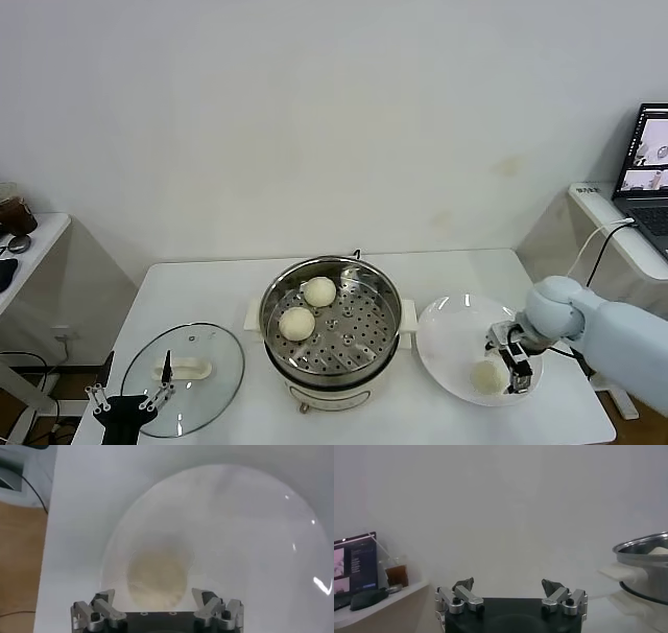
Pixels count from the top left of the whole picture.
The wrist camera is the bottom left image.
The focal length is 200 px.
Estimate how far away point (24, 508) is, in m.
0.985
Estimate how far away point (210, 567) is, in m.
0.272
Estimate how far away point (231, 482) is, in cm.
25.4
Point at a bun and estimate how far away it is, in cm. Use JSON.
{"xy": [157, 575], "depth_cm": 26.7}
